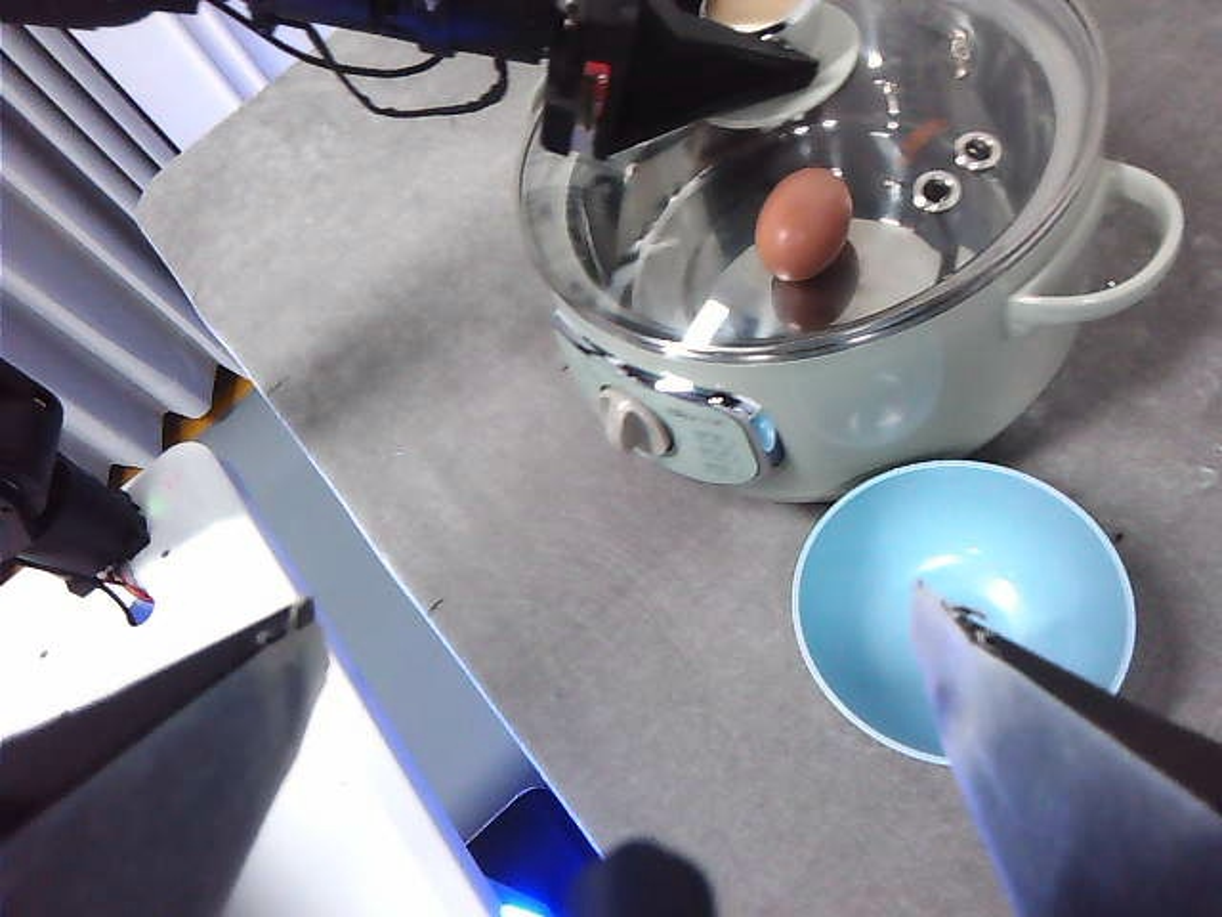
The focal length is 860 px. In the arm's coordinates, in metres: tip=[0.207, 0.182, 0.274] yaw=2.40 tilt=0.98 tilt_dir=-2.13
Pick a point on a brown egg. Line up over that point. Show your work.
Brown egg: pixel (806, 220)
Spot straight below the gripper: (788, 876)
Gap right in the image ≈ 0.044 m
Gap up in the image ≈ 0.259 m
Image right, in the arm's axes = (cos(yaw), sin(yaw)) = (cos(2.40), sin(2.40)) = (-0.737, 0.675)
Image up, in the arm's axes = (-sin(yaw), cos(yaw)) = (-0.675, -0.737)
Move = gap right × image right + gap up × image up = 0.044 × (-0.737, 0.675) + 0.259 × (-0.675, -0.737) = (-0.207, -0.161) m
Target = tip + move = (0.207, 0.182) + (-0.207, -0.161) = (0.000, 0.021) m
Distance to move = √((-0.207)² + (-0.161)²) = 0.262 m
Lined up to begin with (within 0.02 m)? 0.262 ≥ 0.02, so no
